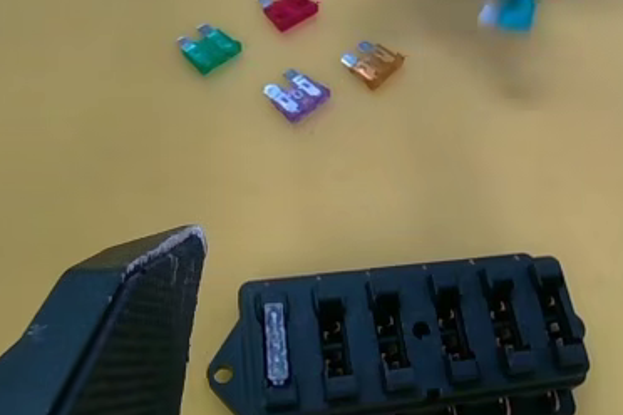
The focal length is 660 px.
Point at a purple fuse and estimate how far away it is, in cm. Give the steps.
Location: (305, 94)
Edges: (276, 108), (312, 80)
Span in the image = √((312 - 276)² + (108 - 80)²) = 46 px
Actual span ≈ 1.7 cm
Distance from the camera = focal length · actual span / span in the image = 660 · 1.7 / 46 = 24.4 cm
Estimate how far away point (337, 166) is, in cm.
22.6
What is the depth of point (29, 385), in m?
0.061
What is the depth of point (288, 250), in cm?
21.0
